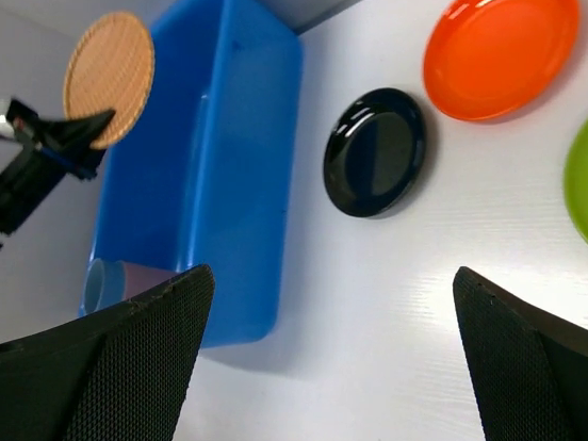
Quick question: if the gripper goes left, does it move toward the orange plate at [501, 43]? (yes/no)
no
Imagine someone sliding the black plate at [375, 150] over to the blue bin at [226, 60]. Right or left, in the image?
left
The black plate at [375, 150] remains still. In the picture, must the orange plate at [501, 43] travel down or up to get to it?
down
Answer up or down. In the frame, which way is the blue bin at [226, 60] from the black plate at [375, 150]?
up
